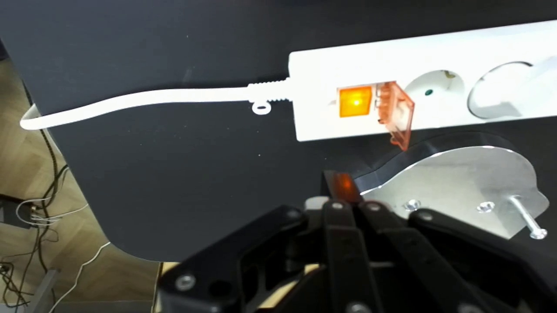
[request] From where the camera stands, is the black table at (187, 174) or the orange switch closer?
[A] the black table
[B] the orange switch
[reply] B
[request] Is the orange switch's width bigger than 3.4 cm?
[A] No
[B] Yes
[reply] A
